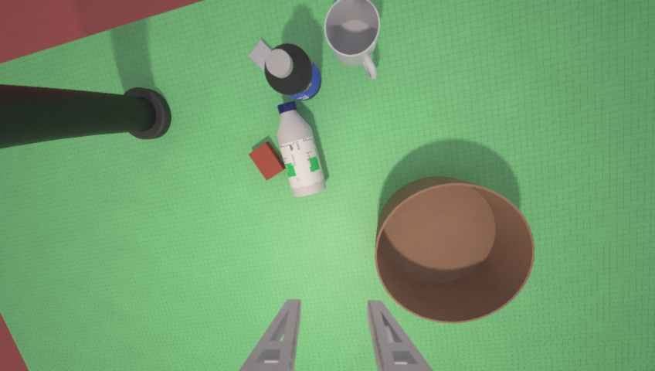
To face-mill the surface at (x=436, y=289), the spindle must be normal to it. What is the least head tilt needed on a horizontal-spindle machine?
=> About 5°
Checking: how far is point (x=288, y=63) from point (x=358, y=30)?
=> About 6.6 in
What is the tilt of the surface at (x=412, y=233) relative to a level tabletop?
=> About 0°
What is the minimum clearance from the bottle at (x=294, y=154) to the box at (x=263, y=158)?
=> About 0.4 in
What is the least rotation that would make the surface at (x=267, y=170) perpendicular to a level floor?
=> About 90°
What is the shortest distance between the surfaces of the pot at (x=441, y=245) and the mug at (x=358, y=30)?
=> About 6.7 in
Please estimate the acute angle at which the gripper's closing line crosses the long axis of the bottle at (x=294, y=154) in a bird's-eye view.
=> About 75°
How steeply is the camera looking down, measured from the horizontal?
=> About 76°
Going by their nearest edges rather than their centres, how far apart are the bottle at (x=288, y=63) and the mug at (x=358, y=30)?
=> About 1.2 in
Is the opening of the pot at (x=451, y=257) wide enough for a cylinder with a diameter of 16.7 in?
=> No
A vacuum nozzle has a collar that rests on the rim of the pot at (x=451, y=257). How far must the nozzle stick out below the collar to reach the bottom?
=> About 3.6 in
